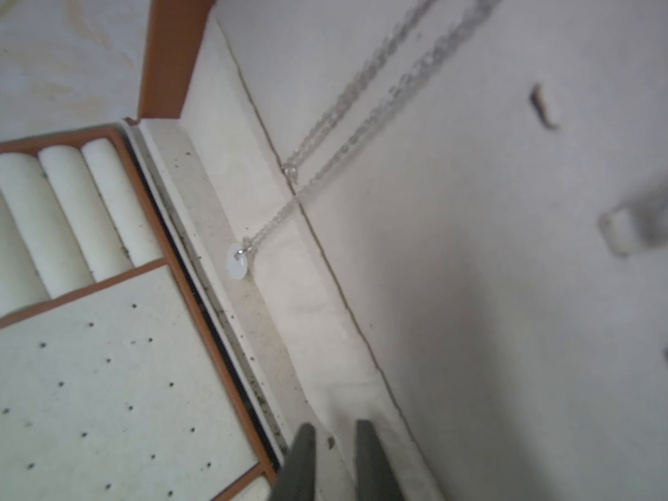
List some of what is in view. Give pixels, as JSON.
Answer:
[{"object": "fine jewelry chain", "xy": [368, 129]}]

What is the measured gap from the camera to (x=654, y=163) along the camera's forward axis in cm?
4.3

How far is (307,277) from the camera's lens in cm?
10.6

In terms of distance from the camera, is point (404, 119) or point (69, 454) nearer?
point (404, 119)

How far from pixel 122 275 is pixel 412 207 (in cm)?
12.3

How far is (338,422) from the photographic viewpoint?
0.111 metres

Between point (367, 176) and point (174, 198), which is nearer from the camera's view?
point (367, 176)

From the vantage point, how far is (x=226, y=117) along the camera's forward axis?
0.382ft

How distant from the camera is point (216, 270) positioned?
5.13 inches

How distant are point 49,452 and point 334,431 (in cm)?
10.0

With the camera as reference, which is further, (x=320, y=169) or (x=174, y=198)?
(x=174, y=198)

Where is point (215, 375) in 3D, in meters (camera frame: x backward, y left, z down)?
(-0.126, 0.054, 0.054)

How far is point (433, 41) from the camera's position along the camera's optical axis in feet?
0.191

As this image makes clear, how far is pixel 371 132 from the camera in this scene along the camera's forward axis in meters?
0.073

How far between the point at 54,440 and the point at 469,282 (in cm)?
14.2

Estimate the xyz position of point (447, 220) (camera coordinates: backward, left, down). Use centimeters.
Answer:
(-6.6, -2.6, -0.6)

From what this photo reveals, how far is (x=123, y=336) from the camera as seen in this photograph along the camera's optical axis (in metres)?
0.110

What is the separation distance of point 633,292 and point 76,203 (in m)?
0.188
